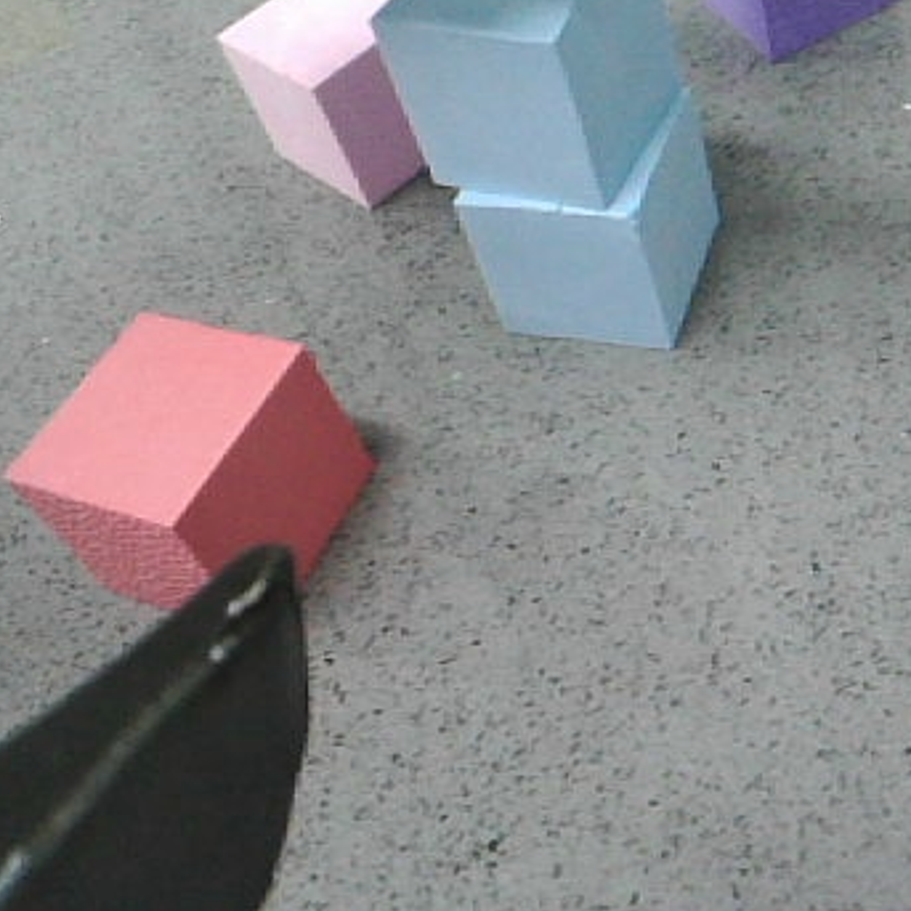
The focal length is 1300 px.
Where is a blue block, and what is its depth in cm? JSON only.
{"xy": [527, 46], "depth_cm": 34.0}
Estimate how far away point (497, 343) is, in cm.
43.6
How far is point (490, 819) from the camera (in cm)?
32.5
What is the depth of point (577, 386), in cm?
41.6
